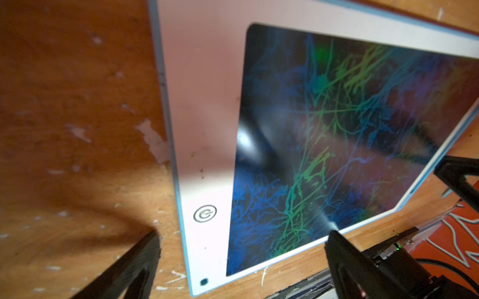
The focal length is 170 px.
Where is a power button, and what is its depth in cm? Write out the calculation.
Pixel: (204, 213)
Endpoints: (193, 218), (216, 209)
Size in the image = sqrt((216 - 193)^2 + (218 - 209)^2) = 25 px
True size: about 1.3 cm
Depth = focal length * true size / size in the image = 170 * 1.3 / 25 = 8.8 cm
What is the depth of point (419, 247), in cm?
53.9
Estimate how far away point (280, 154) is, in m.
0.093
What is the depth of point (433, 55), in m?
0.099
